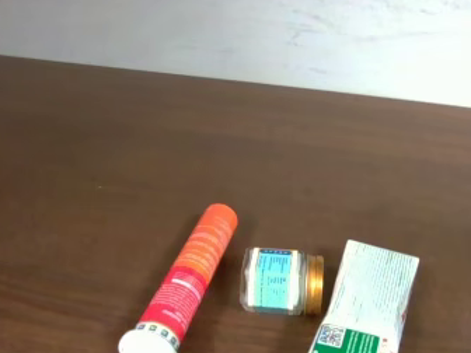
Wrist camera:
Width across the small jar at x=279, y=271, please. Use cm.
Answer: I'd estimate 5.1 centimeters.
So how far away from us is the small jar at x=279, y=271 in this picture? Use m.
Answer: The camera is 0.284 meters from the small jar at x=279, y=271.
